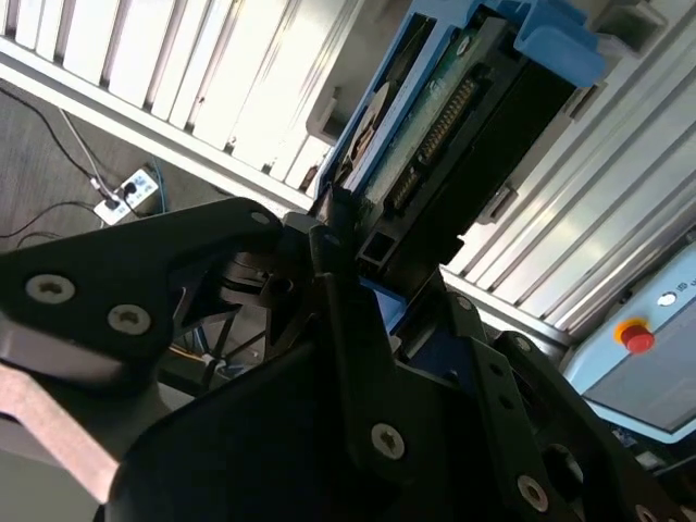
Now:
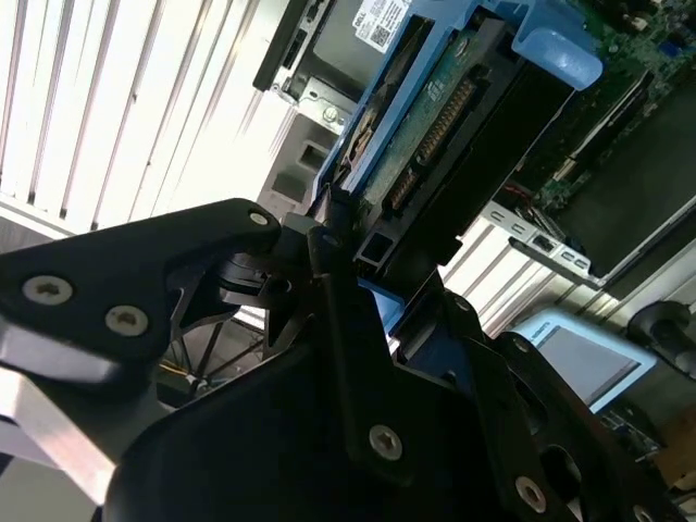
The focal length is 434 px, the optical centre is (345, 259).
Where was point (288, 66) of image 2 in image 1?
out of view
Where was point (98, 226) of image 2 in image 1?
[112, 79]
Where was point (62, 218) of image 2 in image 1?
[58, 64]
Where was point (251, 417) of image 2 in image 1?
on the gripper
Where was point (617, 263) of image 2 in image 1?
out of view
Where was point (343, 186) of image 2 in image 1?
moved
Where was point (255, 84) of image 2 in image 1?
out of view
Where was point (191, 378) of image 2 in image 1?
[208, 359]
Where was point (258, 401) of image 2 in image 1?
on the gripper
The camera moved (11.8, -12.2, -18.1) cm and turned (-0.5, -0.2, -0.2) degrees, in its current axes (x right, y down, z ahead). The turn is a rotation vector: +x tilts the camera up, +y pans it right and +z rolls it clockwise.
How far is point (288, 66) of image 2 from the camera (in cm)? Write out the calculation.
Same point in image 1: out of view, so can't triangulate
Estimated depth ≈ 29.2 cm
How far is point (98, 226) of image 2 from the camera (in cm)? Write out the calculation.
Same point in image 1: (112, 79)
Lens distortion: small
With the camera's turn undone = (112, 79) rotated by (0.5, 0.2, 0.2) degrees = (114, 74)
Disparity in y = 74 - 226 = -152 px
Pixels from centre = 74 - 259 = -185 px
Depth = (focal length * move down - pixels from centre * move ahead) / disparity = (434 * (-12.2) - (-185) * (-18.1)) / (-152) = (-5294.8 - 3348.5) / (-152) = -8643.3 / (-152) = 56.9 cm
